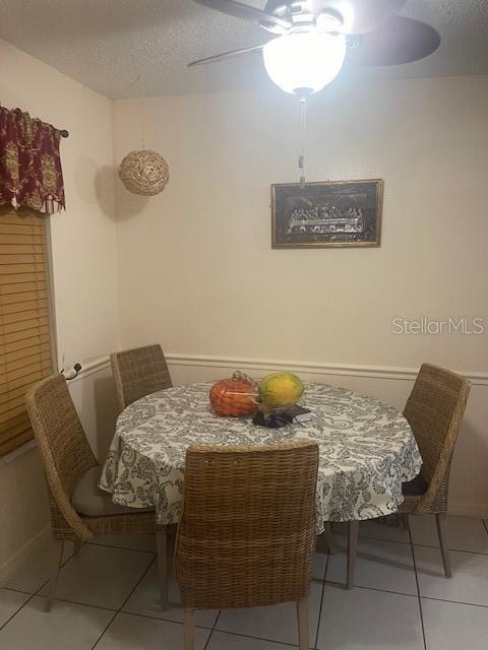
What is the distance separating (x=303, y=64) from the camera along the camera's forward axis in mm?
1419

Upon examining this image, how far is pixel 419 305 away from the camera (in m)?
2.67

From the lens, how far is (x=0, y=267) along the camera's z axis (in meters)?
2.09

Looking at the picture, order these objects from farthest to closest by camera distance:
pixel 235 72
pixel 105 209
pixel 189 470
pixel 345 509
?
pixel 105 209 > pixel 235 72 > pixel 345 509 > pixel 189 470

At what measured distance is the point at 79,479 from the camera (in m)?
2.09

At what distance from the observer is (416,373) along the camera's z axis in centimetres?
270

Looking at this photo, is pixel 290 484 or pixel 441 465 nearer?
pixel 290 484

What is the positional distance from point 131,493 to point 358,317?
5.11 ft

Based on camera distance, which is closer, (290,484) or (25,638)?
(290,484)

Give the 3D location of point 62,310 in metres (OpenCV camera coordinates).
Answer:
(-0.92, -0.08, 2.52)

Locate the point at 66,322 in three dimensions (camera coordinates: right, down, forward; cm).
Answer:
(-92, -1, 255)

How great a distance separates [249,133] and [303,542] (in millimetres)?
2134

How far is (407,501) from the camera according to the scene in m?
2.04

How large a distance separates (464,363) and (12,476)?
2322mm

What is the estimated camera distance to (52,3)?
1760mm

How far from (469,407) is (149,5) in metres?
2.39

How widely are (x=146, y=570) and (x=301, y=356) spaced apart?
1351mm

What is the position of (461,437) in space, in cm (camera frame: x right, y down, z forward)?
(119, 62, 271)

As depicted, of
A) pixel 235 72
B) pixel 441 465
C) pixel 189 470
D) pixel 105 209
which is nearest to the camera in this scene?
pixel 189 470

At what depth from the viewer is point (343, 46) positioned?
1453 millimetres

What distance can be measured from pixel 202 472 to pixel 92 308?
5.51 ft

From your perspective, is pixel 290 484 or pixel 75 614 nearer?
pixel 290 484

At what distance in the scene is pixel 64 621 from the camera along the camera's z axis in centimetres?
194
